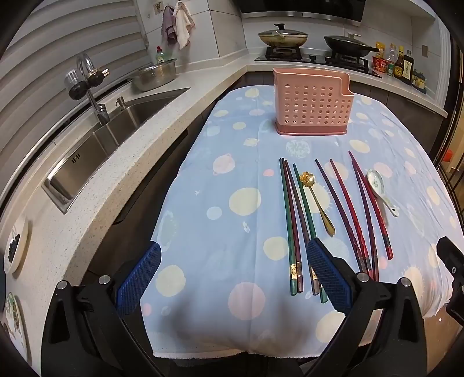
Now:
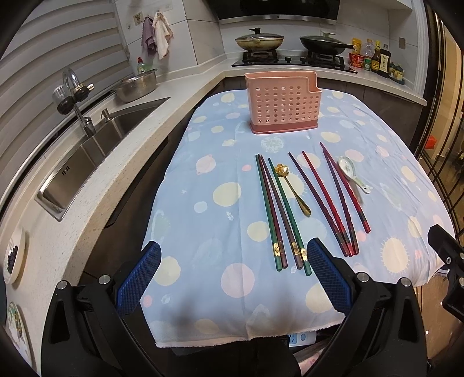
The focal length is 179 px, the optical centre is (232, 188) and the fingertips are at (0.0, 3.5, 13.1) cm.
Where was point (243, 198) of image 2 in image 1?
[263, 207]
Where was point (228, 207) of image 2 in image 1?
[245, 216]
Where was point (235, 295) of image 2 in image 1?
[242, 317]
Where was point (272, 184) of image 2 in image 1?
[296, 194]
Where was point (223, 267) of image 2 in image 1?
[233, 285]
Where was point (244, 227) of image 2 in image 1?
[261, 241]
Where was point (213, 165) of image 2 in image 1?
[232, 166]
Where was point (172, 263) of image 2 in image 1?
[176, 272]
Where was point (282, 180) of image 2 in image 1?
[307, 190]
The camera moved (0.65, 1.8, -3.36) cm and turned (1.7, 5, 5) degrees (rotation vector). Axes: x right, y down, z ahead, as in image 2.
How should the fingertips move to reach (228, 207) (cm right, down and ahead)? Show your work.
In image 1: (245, 216)
Lens distortion: small
With the camera's turn undone = (245, 216) rotated by (-1.7, -5, -5) degrees = (232, 221)
Shift in y = 221 - 207 = 14 px
Pixels from centre = 221 - 188 = 33 px
Depth = (focal length * move down - pixels from centre * move ahead) / shift = (179 * 1.8 - 33 * (-3.36)) / 14 = (322.2 - (-110.88)) / 14 = 433.08 / 14 = 30.9 cm
Right of the camera = (x - centre x) * depth / focal length = (228 - 232) * 30.9 / 179 = -0.7 cm
Down from the camera = (y - centre y) * depth / focal length = (207 - 188) * 30.9 / 179 = 3.3 cm
From the fingertips = (right, down, depth) - fingertips = (-0.7, 3.3, 30.9) - (0.0, 3.5, 13.1) = (-0.7, -0.2, 17.8) cm
Between the fingers? no
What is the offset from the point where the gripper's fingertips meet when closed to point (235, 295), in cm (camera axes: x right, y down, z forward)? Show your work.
In image 1: (242, 317)
Lens distortion: too large to triangulate
Estimated depth: about 20.3 cm
Right of the camera: about 0.4 cm
Down from the camera: about 14.0 cm
From the fingertips = (right, down, depth) - fingertips = (0.4, 14.0, 20.3) - (0.0, 3.5, 13.1) = (0.4, 10.5, 7.2) cm
Between the fingers? no
